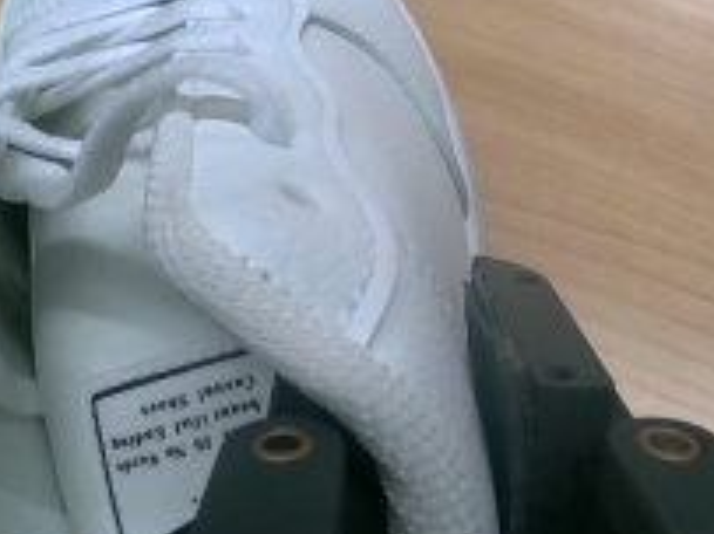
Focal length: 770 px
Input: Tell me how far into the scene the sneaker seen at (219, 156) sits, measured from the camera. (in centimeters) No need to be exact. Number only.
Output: 9
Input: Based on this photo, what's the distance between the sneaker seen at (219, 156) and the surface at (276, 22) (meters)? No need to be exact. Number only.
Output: 0.04
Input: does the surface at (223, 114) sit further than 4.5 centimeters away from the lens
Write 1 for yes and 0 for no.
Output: 1
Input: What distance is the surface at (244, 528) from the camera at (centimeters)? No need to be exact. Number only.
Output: 6
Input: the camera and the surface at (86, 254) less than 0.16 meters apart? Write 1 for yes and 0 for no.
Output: 1
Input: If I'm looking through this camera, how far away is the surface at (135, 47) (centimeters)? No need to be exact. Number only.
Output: 11
